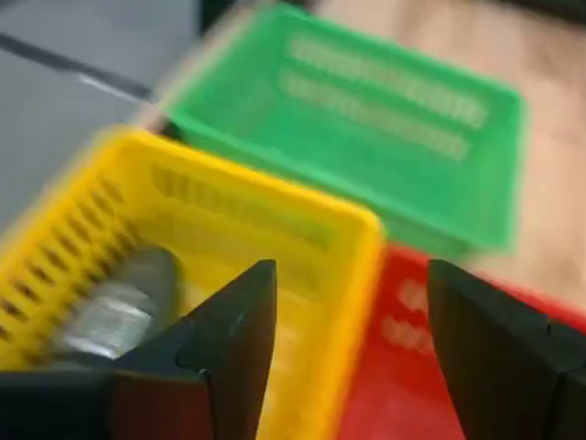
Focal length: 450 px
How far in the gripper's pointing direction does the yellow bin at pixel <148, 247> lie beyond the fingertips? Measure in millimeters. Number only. 78
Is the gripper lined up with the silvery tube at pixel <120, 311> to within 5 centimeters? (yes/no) no
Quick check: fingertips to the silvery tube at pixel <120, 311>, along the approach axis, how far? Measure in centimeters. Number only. 3.9
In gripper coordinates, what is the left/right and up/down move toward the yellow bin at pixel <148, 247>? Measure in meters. 0.083 left, then 0.029 down
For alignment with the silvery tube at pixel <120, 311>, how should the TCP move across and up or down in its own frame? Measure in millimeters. 80 left, then 35 down
